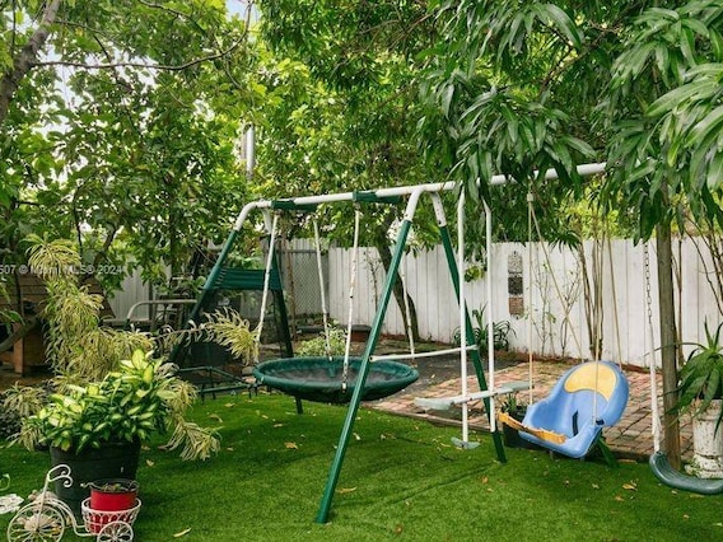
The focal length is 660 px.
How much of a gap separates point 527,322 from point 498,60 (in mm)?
6170

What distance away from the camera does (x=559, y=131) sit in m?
2.53

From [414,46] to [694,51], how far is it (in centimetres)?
376

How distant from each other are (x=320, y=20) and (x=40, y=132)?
2275 millimetres

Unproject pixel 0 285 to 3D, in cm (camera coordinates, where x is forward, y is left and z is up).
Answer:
(372, 204, -8)

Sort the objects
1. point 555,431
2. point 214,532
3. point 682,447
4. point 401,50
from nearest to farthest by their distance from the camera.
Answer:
point 214,532
point 555,431
point 682,447
point 401,50

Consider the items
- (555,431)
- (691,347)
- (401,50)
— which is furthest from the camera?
(691,347)

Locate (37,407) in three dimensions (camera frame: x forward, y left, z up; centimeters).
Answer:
(364, 179, -76)

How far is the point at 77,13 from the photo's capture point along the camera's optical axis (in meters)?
4.63

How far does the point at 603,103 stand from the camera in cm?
270

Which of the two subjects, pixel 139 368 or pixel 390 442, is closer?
pixel 139 368

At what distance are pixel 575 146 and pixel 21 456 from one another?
3646 millimetres

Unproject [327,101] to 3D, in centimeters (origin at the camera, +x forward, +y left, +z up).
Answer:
(716, 37, 185)

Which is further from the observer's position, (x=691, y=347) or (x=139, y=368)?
(x=691, y=347)

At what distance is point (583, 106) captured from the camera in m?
3.71

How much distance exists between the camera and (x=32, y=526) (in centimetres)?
271

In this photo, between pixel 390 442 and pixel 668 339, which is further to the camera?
pixel 390 442

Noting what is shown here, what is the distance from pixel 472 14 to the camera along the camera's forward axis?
98.6 inches

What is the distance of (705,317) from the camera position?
6305 millimetres

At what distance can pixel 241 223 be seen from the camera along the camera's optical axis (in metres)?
4.51

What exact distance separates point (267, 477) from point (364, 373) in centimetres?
102

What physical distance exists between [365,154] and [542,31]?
361 centimetres

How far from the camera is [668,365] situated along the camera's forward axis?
3500 millimetres
